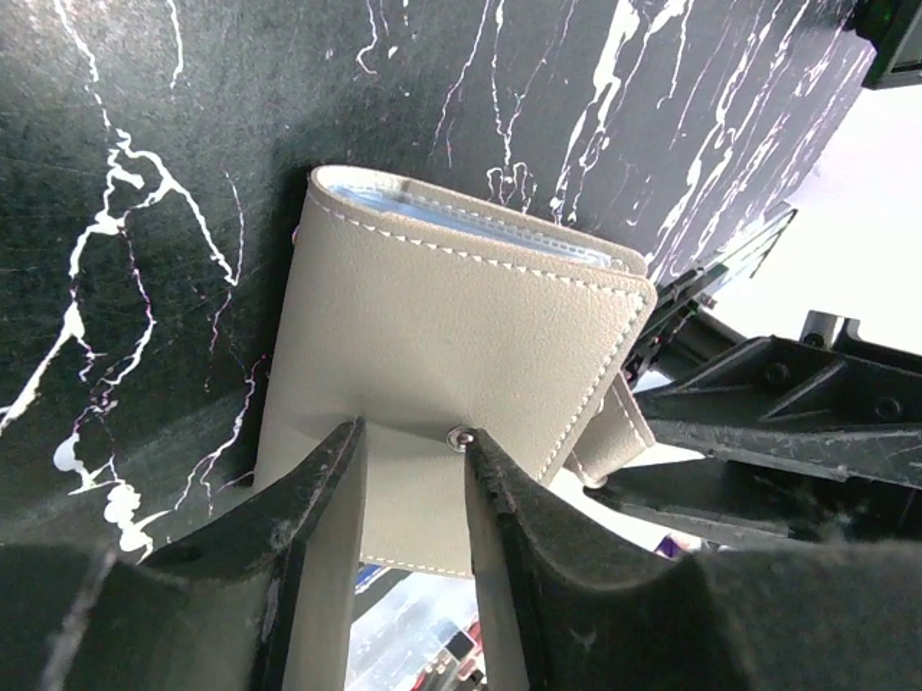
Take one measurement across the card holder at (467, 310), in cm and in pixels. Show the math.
Physical span ≈ 8.9 cm
Edges: (275, 347), (640, 418)
Apparent span = √((640 − 275)² + (418 − 347)²) = 372 px
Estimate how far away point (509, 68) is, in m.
0.154
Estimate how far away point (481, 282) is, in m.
0.124
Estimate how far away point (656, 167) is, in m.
0.276
